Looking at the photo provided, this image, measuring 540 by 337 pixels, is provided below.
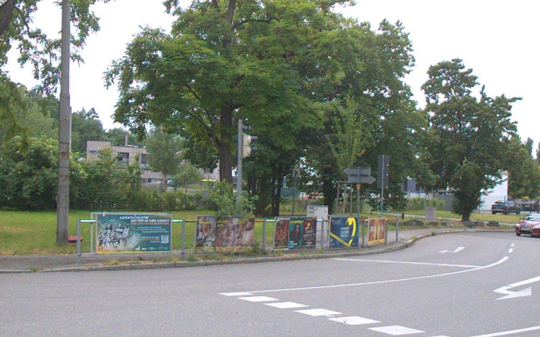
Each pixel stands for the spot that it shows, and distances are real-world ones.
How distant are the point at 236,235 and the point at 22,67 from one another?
11.8 metres

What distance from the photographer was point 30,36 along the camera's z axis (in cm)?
2241

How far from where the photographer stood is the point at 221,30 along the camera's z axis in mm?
23276

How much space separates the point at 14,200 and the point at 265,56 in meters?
20.5

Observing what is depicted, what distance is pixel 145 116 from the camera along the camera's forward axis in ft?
81.1

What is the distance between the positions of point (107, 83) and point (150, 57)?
63.8 inches

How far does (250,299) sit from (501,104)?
4575 centimetres

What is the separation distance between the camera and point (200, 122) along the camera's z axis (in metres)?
26.7

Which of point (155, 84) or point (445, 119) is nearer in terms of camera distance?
point (155, 84)

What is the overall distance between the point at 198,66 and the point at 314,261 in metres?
7.12

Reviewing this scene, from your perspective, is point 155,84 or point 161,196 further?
point 161,196

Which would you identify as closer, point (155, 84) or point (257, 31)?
point (155, 84)

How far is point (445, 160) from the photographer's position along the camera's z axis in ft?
179

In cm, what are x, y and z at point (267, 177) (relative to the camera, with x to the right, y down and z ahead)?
(-19, 55, 4326)

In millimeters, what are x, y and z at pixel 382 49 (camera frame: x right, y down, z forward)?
(6922, -7051, 45113)

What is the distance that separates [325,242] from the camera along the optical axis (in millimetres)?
21155

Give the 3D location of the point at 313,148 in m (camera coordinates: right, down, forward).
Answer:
(2.40, -1.01, 39.57)

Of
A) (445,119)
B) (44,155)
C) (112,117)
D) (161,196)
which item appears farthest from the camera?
(445,119)

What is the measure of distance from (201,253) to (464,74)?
42.0m

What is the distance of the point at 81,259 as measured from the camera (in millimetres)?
16409

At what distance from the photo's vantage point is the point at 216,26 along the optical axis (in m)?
23.5

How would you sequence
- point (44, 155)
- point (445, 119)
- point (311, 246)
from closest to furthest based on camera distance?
point (311, 246) → point (44, 155) → point (445, 119)

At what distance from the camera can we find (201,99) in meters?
23.8
